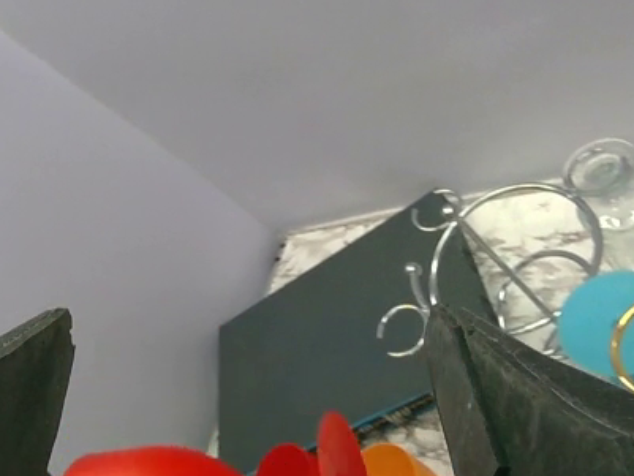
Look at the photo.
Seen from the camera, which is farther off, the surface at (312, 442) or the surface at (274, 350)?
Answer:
The surface at (274, 350), by depth.
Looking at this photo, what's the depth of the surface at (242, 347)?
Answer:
I'd estimate 991 mm.
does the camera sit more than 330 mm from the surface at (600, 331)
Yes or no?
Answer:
Yes.
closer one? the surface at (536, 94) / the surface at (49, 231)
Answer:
The surface at (536, 94) is closer.
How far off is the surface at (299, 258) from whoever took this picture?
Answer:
Close to 1097 mm.
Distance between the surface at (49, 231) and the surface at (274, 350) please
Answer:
Straight line: 375 mm.
